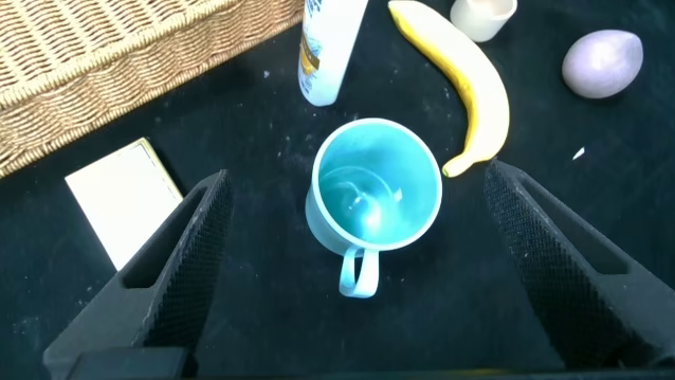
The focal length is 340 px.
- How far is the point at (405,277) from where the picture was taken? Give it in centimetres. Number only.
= 28
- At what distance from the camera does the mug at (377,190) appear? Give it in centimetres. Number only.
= 27
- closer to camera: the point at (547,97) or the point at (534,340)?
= point at (534,340)
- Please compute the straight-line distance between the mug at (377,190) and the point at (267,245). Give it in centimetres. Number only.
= 10
